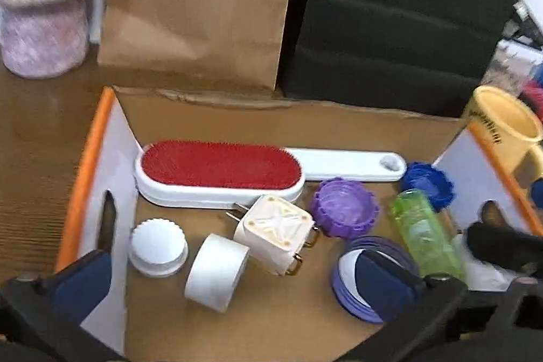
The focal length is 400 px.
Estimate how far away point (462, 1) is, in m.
0.366
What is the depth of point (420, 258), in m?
0.276
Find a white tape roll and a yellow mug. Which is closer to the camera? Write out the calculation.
White tape roll: at (220, 261), depth ≈ 22.4 cm
Yellow mug: at (519, 142), depth ≈ 33.4 cm
Compare the depths: 22.4 < 33.4
Closer: white tape roll
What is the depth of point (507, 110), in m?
0.389
